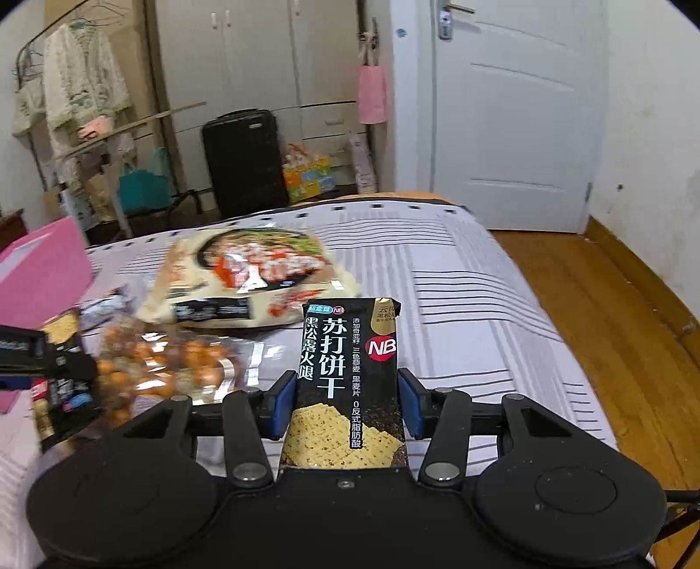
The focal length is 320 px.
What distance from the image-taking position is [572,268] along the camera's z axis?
112.4 cm

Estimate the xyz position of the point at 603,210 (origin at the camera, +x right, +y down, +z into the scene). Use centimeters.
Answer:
(121.9, -44.6, 113.3)

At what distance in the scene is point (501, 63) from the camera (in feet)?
2.837

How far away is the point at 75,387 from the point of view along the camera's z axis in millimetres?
151

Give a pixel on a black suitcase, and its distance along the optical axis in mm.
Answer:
(241,162), 1423 mm

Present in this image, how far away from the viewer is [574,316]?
3.007ft

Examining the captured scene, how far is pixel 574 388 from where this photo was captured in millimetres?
229

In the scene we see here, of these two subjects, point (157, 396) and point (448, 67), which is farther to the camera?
point (448, 67)

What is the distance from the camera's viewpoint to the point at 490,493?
4.7cm

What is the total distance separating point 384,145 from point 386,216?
1.029 m

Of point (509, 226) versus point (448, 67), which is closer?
point (448, 67)

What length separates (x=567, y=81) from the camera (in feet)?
2.824

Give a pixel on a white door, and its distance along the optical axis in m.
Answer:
[512, 131], 1.041 m

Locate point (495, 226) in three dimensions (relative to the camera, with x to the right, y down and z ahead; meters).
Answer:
(0.668, -0.347, 1.317)

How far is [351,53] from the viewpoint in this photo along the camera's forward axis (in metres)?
1.341

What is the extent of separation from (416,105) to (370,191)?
715 millimetres

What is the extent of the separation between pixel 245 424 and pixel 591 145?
5.440ft

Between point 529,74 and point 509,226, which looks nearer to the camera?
point 529,74

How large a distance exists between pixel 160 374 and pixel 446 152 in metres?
1.232
